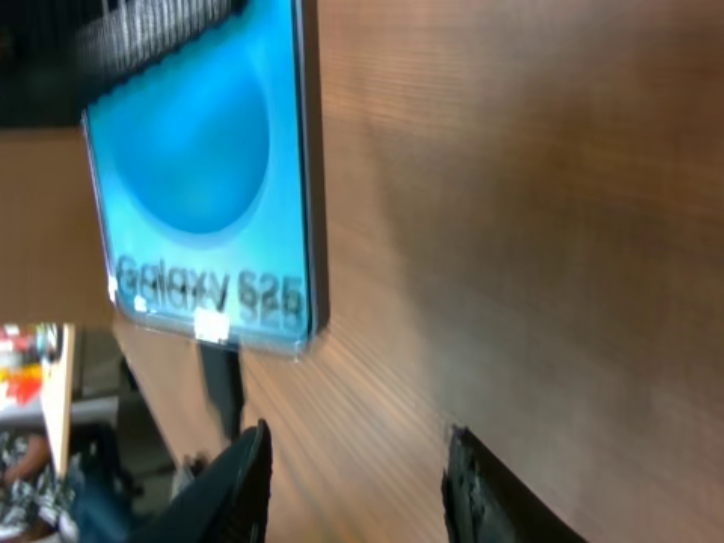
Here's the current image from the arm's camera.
Question: fingertips—the phone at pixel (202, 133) distance?
Answer: About 7.6 centimeters

